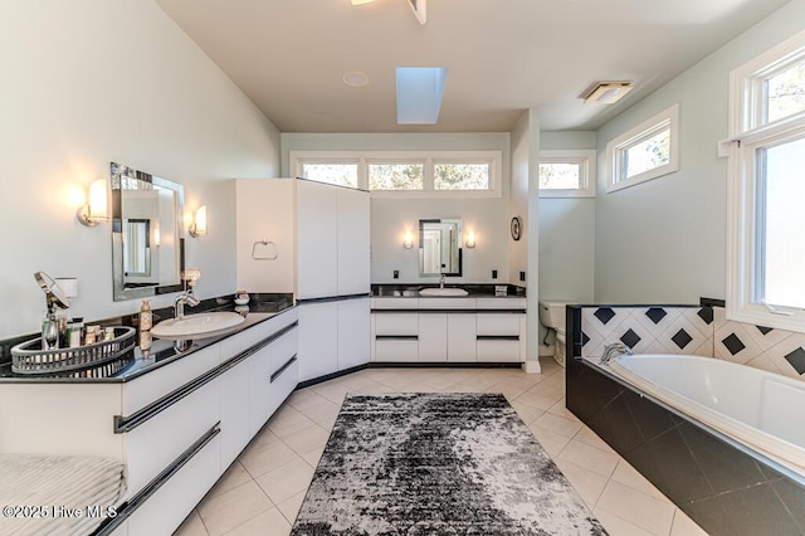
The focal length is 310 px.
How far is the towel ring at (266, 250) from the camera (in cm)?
316.2
